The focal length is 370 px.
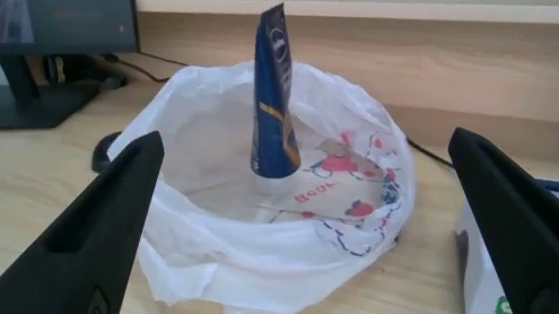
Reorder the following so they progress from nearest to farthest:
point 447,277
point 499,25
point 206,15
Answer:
point 447,277, point 499,25, point 206,15

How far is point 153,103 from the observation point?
0.344m

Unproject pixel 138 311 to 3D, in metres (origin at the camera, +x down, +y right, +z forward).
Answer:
(0.120, -0.110, 0.286)

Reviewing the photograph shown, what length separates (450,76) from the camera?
1.822 feet

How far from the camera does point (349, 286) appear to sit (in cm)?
29.6

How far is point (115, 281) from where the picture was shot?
86mm

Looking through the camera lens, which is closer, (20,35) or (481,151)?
(481,151)

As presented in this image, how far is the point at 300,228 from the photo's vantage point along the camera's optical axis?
31.3 centimetres

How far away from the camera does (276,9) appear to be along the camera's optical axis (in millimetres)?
340

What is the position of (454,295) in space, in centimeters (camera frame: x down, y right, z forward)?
(10.8, 13.6, 28.6)

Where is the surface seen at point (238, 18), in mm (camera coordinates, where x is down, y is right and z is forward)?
(-232, -69, 621)

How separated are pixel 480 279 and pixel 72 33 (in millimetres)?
608

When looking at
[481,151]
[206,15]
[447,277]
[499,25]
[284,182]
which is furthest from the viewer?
[206,15]

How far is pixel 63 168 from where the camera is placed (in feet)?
1.526

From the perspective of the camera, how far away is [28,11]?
0.550 m

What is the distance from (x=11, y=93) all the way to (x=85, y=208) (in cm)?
75.4

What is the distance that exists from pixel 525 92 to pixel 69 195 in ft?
2.027

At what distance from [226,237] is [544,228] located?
0.243 metres

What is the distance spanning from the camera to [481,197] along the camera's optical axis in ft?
0.337

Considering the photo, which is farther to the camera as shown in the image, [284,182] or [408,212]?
[284,182]

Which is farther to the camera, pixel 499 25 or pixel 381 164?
pixel 499 25

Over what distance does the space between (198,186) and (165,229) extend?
0.122 metres

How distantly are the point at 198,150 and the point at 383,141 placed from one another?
208 mm
